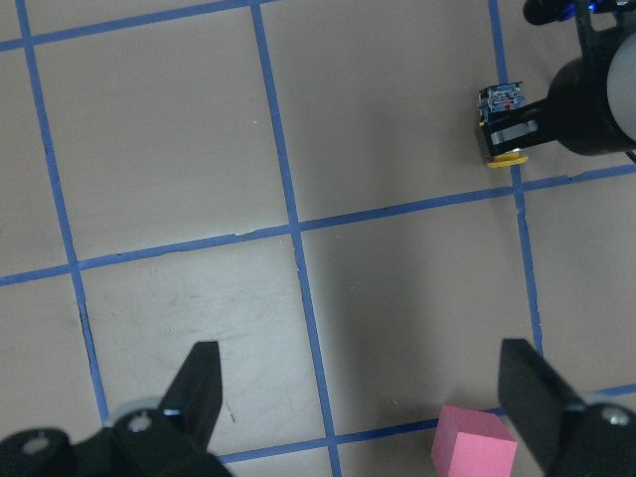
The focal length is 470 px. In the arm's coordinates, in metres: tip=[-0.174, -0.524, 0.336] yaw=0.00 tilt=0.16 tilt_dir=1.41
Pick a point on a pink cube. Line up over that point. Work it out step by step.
Pink cube: at (473, 446)
Going straight down, the gripper lands at: (336, 257)
Offset right in the image ≈ 0.130 m
Offset up in the image ≈ -0.180 m
Image right, in the arm's axes = (cos(yaw), sin(yaw)) = (cos(0.00), sin(0.00)) = (1.000, 0.000)
Image up, in the arm's axes = (-sin(yaw), cos(yaw)) = (0.000, 1.000)
Move = offset right × image right + offset up × image up = 0.130 × (1.000, 0.000) + (-0.180) × (0.000, 1.000) = (0.130, -0.180) m
Target = tip + move = (-0.174, -0.524) + (0.130, -0.180) = (-0.044, -0.704) m
Distance to move = √(0.130² + (-0.180)²) = 0.222 m
Lined up before moving (within 0.02 m)? 0.222 ≥ 0.02, so no
